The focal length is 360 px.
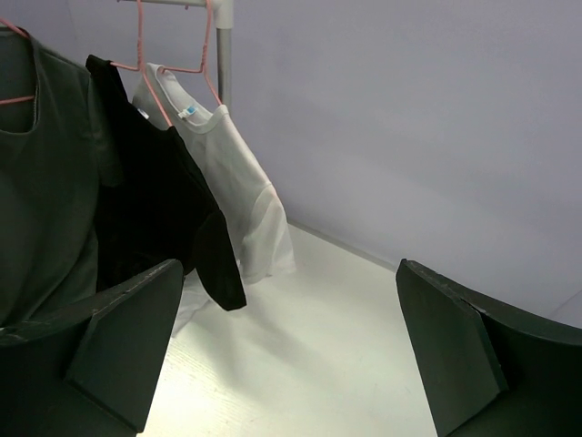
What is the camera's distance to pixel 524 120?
1.799ft

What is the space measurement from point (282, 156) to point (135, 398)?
69.8 centimetres

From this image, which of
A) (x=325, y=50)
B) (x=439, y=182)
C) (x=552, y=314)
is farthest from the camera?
(x=552, y=314)

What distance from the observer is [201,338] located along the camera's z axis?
1.985ft

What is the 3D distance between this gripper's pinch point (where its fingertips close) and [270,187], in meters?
0.333

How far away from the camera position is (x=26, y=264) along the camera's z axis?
52.2 cm

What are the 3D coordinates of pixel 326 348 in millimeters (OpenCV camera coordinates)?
(69, 232, 632)

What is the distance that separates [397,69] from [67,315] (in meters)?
0.609

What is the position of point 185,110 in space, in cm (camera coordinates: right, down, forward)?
(-16.7, -17.4, 58.5)

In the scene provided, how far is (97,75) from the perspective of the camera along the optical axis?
554 mm

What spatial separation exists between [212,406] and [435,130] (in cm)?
57.2

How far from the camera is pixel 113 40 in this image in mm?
786

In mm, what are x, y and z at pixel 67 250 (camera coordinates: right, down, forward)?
(-368, 57, 594)

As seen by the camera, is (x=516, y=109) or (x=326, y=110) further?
(x=326, y=110)

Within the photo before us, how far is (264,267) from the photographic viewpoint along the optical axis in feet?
1.738

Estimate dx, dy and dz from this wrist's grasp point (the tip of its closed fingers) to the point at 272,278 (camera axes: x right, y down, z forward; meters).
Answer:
(-0.031, 0.102, 0.572)

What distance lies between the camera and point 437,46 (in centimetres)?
54.2

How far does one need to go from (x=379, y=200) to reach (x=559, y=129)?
0.317m

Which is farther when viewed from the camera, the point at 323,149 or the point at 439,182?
the point at 323,149

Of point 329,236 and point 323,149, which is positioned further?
point 329,236

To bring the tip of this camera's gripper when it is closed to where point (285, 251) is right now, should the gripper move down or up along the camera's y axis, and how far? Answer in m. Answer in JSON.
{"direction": "down", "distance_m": 0.029}

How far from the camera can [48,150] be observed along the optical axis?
1.691 ft

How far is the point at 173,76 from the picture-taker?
2.045 ft

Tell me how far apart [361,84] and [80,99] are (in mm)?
459

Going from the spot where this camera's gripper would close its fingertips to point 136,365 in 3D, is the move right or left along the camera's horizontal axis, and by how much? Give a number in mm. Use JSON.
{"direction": "left", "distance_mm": 46}

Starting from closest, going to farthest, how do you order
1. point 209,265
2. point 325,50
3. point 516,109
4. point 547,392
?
point 547,392 → point 209,265 → point 516,109 → point 325,50

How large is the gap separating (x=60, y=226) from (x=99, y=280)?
10.8cm
